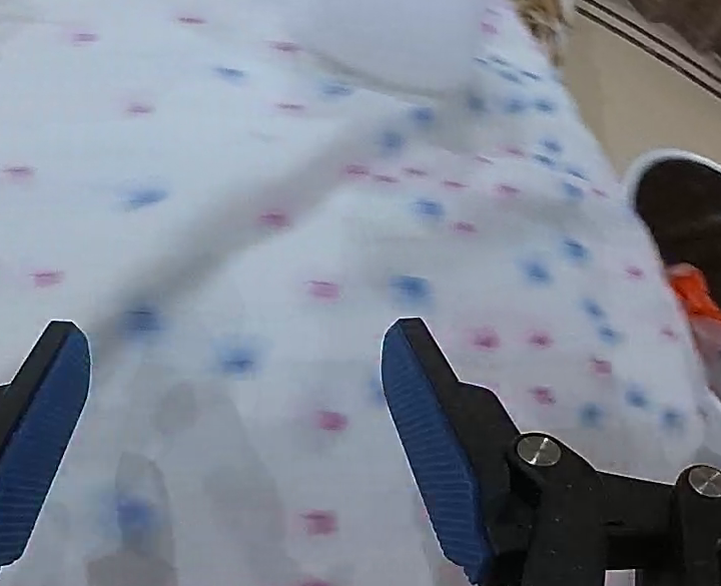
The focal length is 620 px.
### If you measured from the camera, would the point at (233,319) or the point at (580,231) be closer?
The point at (233,319)

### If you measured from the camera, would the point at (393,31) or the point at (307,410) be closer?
The point at (307,410)

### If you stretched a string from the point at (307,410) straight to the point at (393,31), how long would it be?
143 millimetres

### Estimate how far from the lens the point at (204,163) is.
189 millimetres

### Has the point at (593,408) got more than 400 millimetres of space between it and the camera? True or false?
False

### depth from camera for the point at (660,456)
189 millimetres

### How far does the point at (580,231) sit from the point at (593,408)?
76 millimetres

